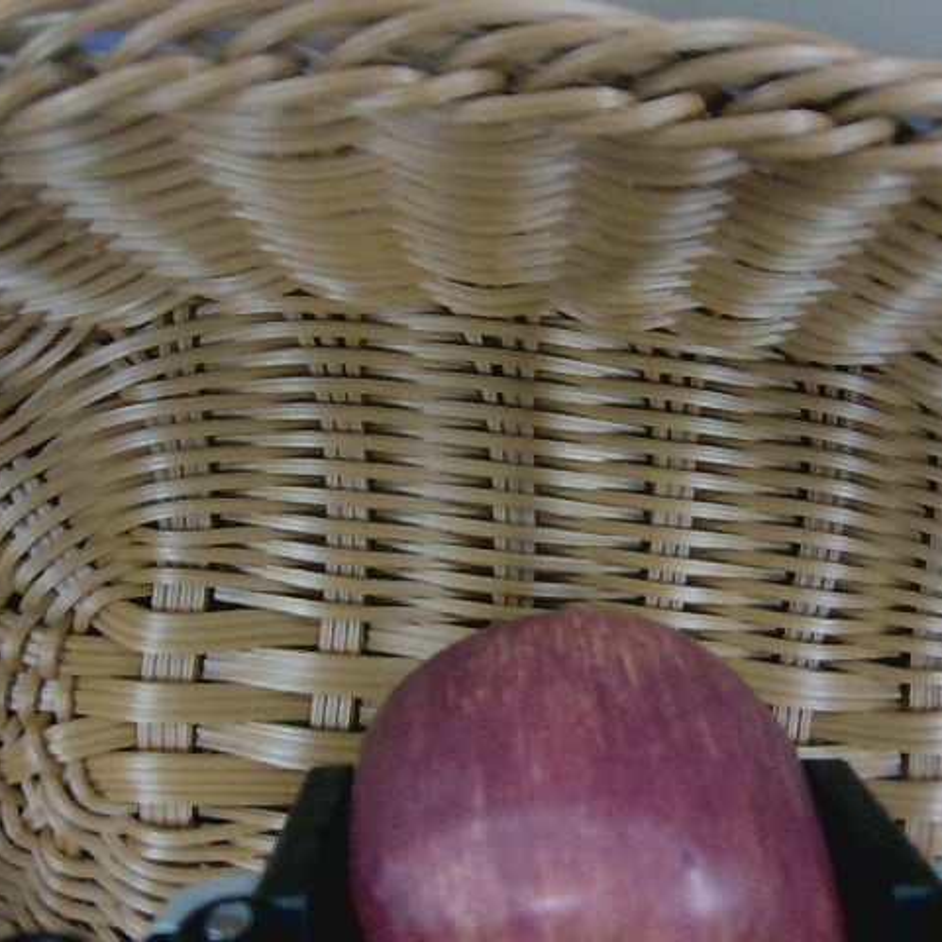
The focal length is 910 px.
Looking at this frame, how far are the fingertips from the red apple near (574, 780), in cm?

about 4.0 cm

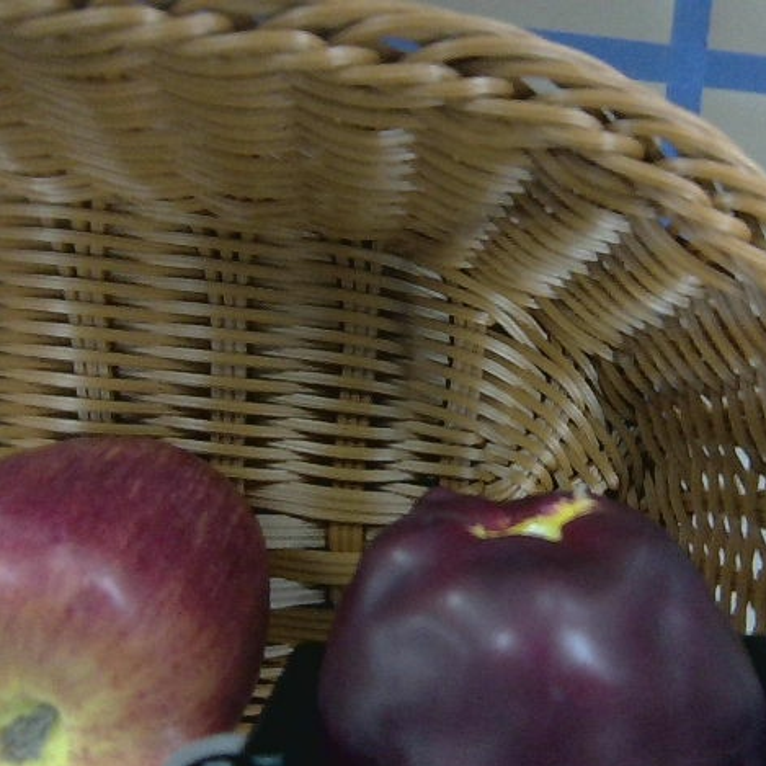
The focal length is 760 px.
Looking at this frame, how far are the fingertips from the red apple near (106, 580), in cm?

about 8.5 cm

